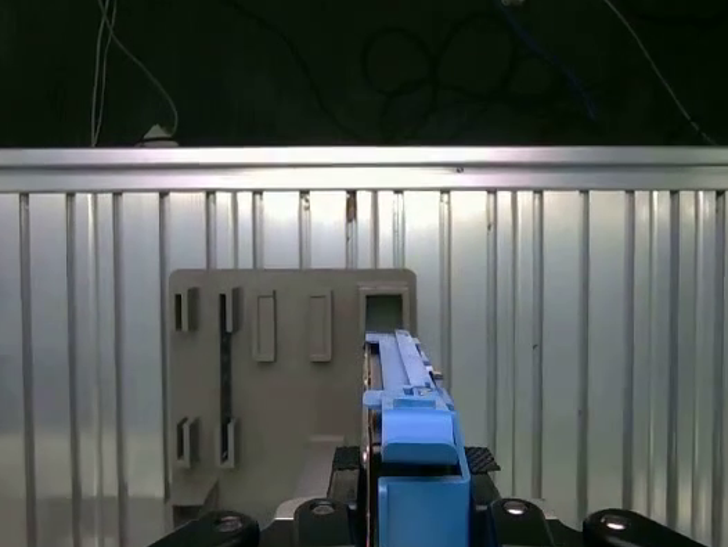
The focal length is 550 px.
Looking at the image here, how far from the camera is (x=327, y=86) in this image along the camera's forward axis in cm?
125.5

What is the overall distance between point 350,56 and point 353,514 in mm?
1267

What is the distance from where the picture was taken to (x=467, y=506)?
0.128 m

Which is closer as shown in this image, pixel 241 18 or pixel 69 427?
pixel 69 427

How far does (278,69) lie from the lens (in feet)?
4.128

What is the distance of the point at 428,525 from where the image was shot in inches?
4.98

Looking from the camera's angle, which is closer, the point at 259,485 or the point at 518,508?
the point at 518,508

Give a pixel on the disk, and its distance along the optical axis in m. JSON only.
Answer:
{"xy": [407, 399], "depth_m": 0.150}

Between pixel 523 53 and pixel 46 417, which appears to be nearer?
pixel 46 417

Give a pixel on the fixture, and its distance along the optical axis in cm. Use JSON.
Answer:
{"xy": [280, 380], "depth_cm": 46.5}

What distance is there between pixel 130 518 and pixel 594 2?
1369 millimetres

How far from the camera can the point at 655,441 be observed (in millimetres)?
475

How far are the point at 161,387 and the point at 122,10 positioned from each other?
44.99 inches

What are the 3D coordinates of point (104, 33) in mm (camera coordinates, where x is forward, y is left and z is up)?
(1275, 608, 562)

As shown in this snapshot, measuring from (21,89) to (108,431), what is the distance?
3.728 ft

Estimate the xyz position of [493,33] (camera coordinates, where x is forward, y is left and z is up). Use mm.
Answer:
(1257, -302, 558)

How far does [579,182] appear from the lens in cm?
46.4

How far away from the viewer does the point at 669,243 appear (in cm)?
46.9

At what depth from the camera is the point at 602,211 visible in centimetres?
46.7
